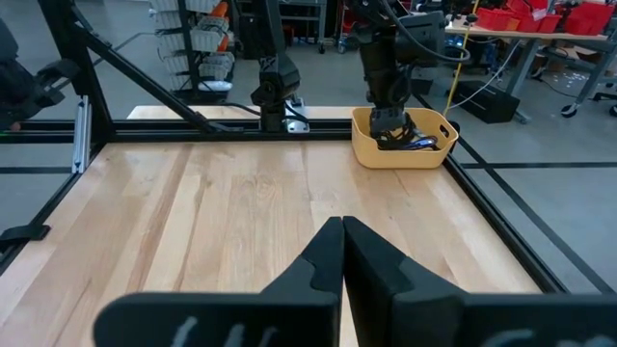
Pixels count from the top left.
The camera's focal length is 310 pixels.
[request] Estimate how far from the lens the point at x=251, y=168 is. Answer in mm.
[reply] about 614 millimetres
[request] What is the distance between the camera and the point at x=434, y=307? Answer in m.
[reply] about 0.041 metres
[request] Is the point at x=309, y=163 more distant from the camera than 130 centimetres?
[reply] no
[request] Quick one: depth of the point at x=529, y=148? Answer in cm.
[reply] about 239.4 centimetres
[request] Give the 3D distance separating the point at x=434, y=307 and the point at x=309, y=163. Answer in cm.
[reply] about 60.0 centimetres
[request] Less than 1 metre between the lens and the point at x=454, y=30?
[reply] no
